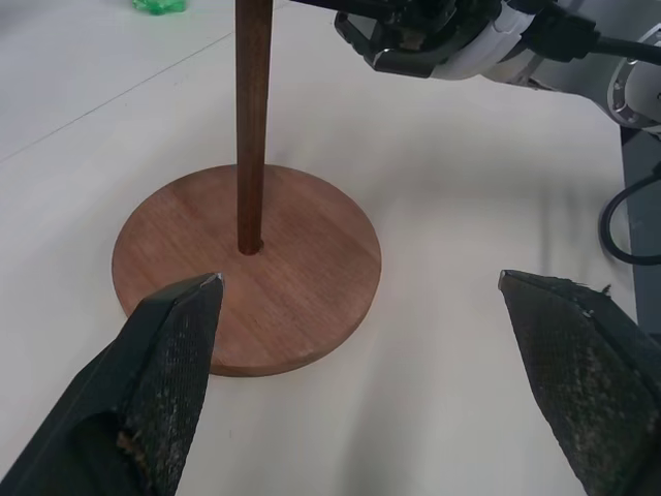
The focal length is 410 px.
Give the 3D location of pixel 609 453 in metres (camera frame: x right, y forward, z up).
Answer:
(0.044, 0.064, -0.032)

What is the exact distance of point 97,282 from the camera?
0.21m

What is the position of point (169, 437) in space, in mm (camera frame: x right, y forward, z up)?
(-28, 69, -32)

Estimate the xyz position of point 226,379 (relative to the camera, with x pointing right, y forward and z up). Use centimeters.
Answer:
(-4.7, 18.3, -5.8)

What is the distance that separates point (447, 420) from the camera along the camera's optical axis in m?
0.18

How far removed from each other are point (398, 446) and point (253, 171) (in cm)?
13.2

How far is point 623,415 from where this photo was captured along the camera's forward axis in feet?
0.20

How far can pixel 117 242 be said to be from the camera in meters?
0.21

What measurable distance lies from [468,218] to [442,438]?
0.14 metres

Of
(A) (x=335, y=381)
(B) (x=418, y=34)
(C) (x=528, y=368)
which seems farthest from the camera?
(A) (x=335, y=381)

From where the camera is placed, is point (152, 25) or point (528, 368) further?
point (152, 25)

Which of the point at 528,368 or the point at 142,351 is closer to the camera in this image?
the point at 142,351

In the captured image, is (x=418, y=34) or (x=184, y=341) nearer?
(x=184, y=341)

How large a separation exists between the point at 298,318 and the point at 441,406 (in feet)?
0.25

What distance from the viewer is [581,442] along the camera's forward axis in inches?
2.80

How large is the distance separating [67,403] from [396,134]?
0.994ft

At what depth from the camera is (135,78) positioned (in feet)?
1.15

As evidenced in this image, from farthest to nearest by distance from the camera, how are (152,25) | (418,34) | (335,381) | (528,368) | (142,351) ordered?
(152,25), (335,381), (418,34), (528,368), (142,351)

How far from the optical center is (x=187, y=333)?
7.9cm

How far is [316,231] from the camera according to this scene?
9.09 inches

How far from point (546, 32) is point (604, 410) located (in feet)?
0.50

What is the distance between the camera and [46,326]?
0.640 ft

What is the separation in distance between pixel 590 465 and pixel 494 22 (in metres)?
0.15
